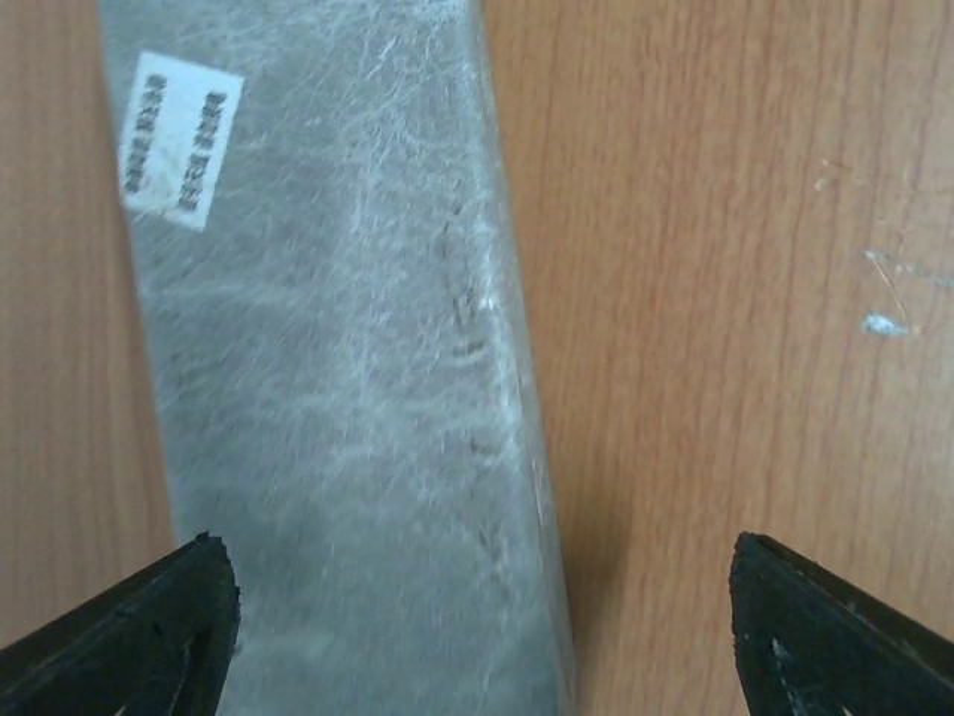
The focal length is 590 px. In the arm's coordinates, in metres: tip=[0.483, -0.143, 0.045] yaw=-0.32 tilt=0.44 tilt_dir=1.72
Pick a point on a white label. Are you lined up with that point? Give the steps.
White label: pixel (184, 103)
Where the gripper would land: (480, 573)
Offset right in the image ~ -0.049 m
Offset up in the image ~ 0.078 m
Image right, in the arm's axes = (cos(yaw), sin(yaw)) = (cos(-0.32), sin(-0.32)) = (0.949, -0.315)
Image up, in the arm's axes = (-sin(yaw), cos(yaw)) = (0.315, 0.949)
Move = offset right * image right + offset up * image up = -0.049 * (0.949, -0.315) + 0.078 * (0.315, 0.949) = (-0.022, 0.089) m
Goal = tip + move = (0.483, -0.143) + (-0.022, 0.089) = (0.461, -0.054) m
Length of the move = sqrt((-0.022)**2 + 0.089**2) = 0.092 m
Lined up (within 0.02 m)? 0.092 >= 0.02, so no
